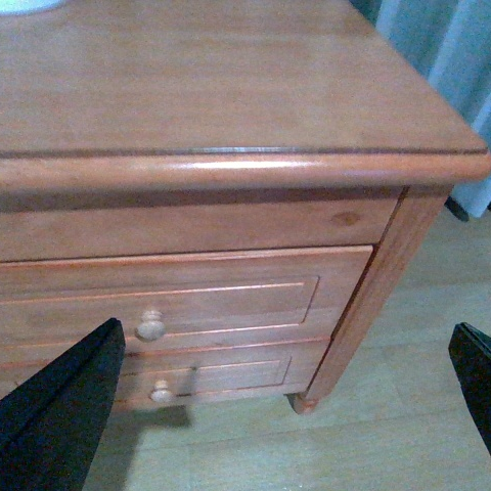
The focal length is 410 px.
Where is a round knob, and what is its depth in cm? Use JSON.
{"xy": [150, 329], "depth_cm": 35.4}
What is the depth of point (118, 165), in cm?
21.7
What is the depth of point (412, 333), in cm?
74.7
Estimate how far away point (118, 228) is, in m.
0.265
